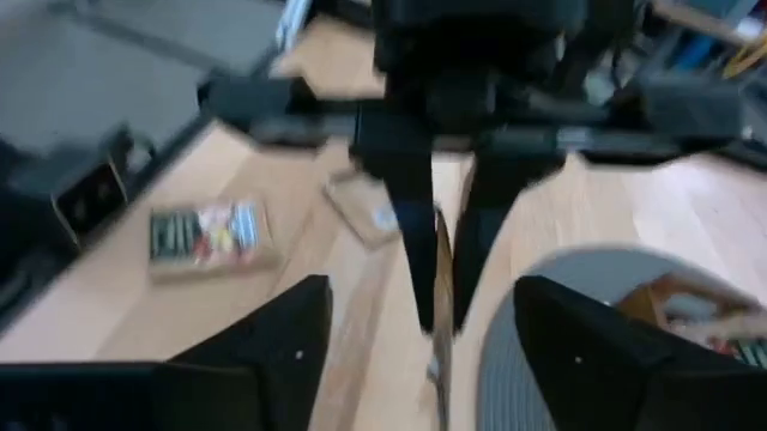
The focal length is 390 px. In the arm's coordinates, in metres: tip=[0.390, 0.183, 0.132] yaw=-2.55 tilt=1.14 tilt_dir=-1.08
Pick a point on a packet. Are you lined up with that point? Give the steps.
Packet: at (442, 287)
Going straight down, the gripper lands at: (349, 427)
Offset right in the image ~ 0.017 m
Offset up in the image ~ 0.019 m
Image right, in the arm's axes = (cos(yaw), sin(yaw)) = (cos(-2.55), sin(-2.55)) = (-0.830, -0.558)
Image up, in the arm's axes = (-sin(yaw), cos(yaw)) = (0.558, -0.830)
Move = offset right * image right + offset up * image up = 0.017 * (-0.830, -0.558) + 0.019 * (0.558, -0.830) = (-0.004, -0.025) m
Target = tip + move = (0.390, 0.183) + (-0.004, -0.025) = (0.386, 0.158) m
Distance to move = sqrt((-0.004)**2 + (-0.025)**2) = 0.025 m
Lined up (within 0.02 m)? 0.025 >= 0.02, so no
